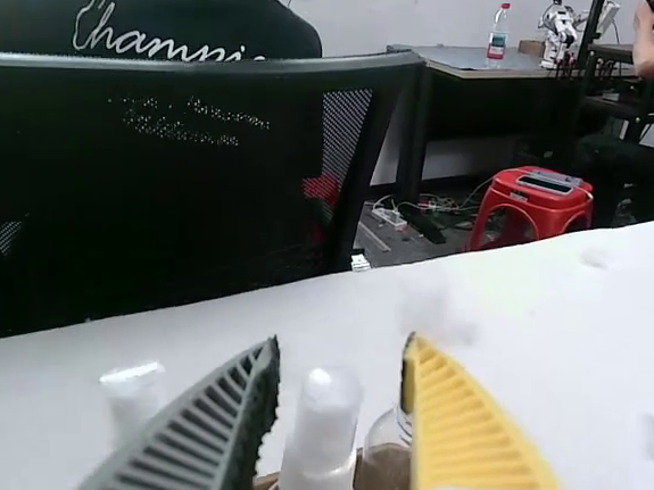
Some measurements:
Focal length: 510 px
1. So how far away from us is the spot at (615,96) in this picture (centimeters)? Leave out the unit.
183.2
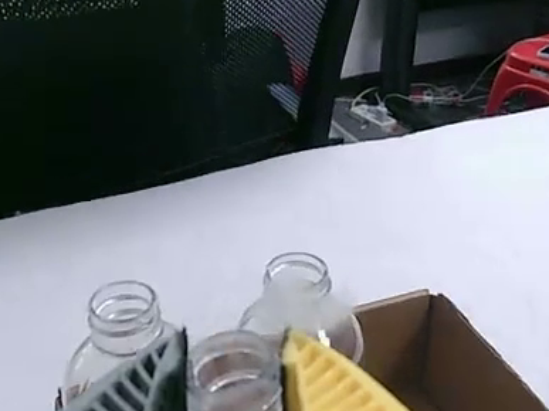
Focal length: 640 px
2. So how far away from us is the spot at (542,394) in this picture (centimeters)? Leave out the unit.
29.8
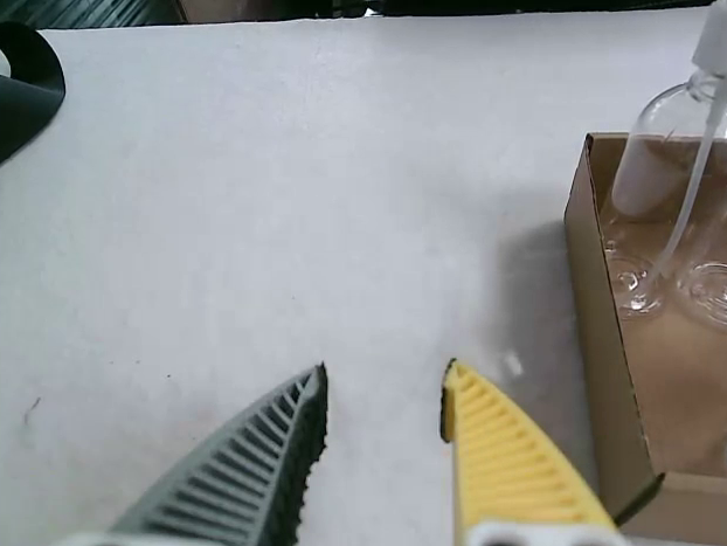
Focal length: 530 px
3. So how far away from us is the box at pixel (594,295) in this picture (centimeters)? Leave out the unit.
20.1
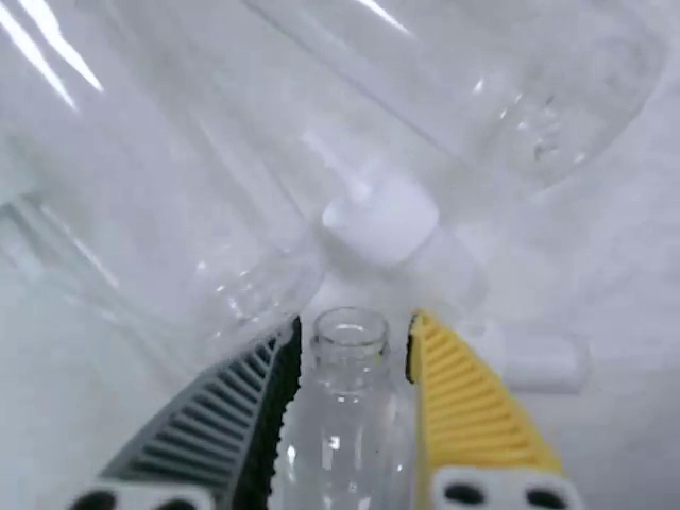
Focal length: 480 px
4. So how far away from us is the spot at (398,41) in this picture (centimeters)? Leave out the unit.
12.1
